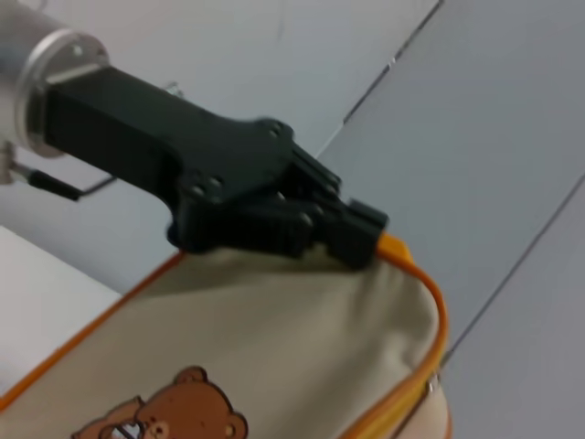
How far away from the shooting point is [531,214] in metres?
0.560

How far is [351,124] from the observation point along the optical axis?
2.792ft

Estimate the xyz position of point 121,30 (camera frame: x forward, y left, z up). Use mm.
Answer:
(681, 216, 232)

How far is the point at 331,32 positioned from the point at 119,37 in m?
0.302

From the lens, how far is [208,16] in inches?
28.53

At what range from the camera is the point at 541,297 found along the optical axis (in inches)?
20.08

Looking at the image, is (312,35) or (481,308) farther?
(312,35)

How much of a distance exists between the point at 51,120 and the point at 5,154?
0.154 feet

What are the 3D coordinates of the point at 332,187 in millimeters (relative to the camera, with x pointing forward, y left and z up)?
(202, -12, 12)

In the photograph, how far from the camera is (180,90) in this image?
29.28 inches

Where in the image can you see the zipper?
(433, 384)

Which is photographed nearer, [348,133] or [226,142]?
[226,142]

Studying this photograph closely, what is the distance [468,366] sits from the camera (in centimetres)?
52.1

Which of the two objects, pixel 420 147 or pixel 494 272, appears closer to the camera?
pixel 494 272

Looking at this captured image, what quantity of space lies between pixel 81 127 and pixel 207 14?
569 millimetres

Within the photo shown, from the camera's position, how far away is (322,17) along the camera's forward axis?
0.800m

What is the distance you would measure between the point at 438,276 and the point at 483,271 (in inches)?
1.92

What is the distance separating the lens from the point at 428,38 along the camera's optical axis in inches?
32.66
